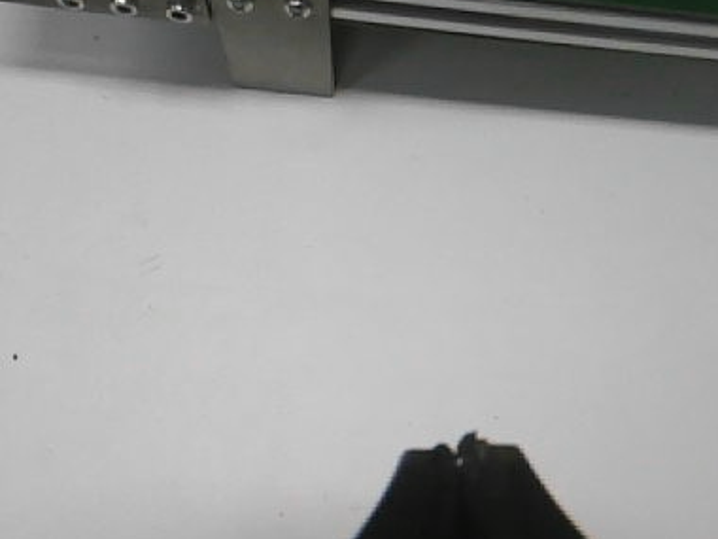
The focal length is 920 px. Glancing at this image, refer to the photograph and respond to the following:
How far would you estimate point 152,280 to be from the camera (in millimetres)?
307

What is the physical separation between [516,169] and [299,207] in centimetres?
7.5

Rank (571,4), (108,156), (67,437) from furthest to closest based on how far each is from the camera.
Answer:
(108,156)
(67,437)
(571,4)

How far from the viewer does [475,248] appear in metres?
0.310

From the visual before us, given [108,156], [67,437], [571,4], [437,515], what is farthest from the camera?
[108,156]

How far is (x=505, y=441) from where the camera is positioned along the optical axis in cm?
29.4

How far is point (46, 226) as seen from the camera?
311 millimetres

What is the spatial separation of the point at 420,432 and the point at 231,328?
6.9 centimetres

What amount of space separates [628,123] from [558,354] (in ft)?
0.285

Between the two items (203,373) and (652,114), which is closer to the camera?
(203,373)

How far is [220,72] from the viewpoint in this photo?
1.064ft

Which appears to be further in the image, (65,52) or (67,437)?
(65,52)

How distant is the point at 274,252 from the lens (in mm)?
309

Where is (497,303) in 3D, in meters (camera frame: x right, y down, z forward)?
(0.046, 0.011, 0.305)

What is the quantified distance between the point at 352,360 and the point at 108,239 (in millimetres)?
88

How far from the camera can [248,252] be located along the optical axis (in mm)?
309

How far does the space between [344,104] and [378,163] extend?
2.4cm

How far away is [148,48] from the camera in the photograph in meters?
0.326

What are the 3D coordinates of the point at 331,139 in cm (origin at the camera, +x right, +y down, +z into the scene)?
(-0.9, -4.4, 31.9)

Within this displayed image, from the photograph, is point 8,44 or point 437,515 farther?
point 8,44

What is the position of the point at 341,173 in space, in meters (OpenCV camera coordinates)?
(-0.006, -0.033, 0.316)

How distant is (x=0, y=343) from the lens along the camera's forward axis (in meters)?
0.302
